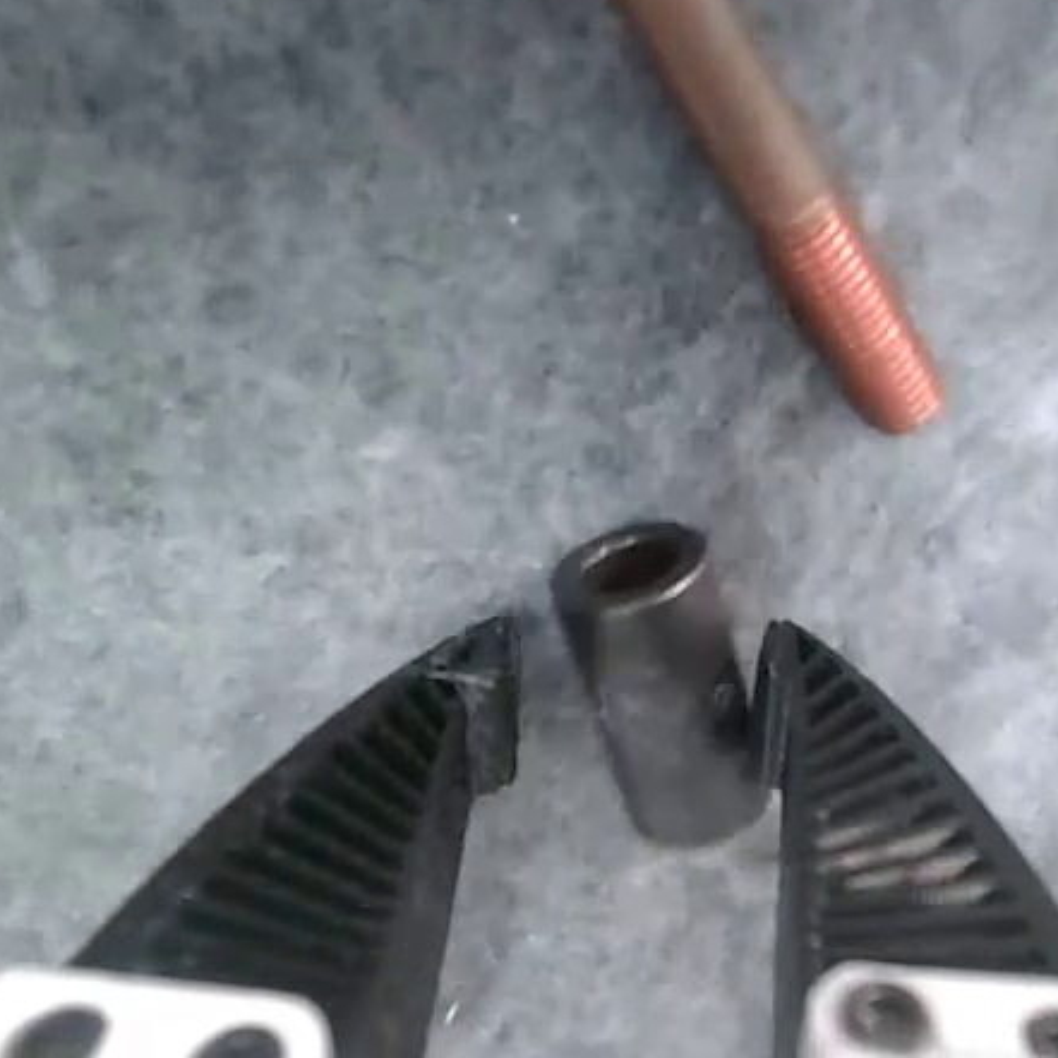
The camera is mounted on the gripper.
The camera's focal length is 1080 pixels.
Question: how far is the short dark metal sleeve seen at (658, 687) from the coppery bolt seen at (759, 157) in real life
Answer: 5.8cm

Question: What does the short dark metal sleeve measure across?
Answer: 1.8cm

Question: How long is the short dark metal sleeve at its longest point?
Answer: 3.9cm

Question: Range to the coppery bolt?
Answer: 11.2cm

